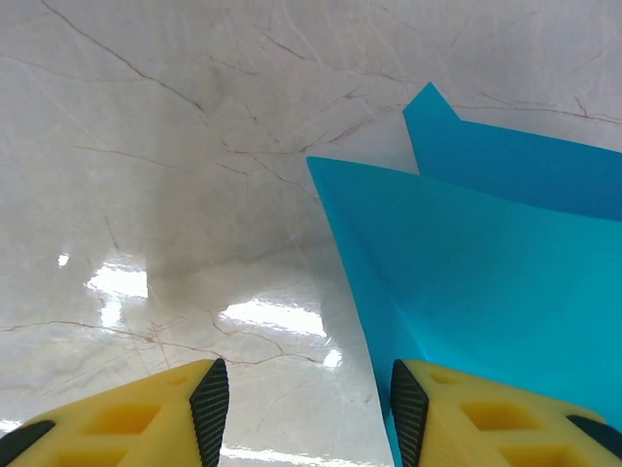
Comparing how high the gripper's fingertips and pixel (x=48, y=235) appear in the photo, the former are lower.
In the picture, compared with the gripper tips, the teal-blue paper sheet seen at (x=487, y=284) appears higher.
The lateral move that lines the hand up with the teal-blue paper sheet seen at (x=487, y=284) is 2.3 inches right.
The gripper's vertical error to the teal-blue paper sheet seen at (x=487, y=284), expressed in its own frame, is 0.1 inches up.
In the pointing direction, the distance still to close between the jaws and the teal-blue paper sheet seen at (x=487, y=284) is 1.5 inches.
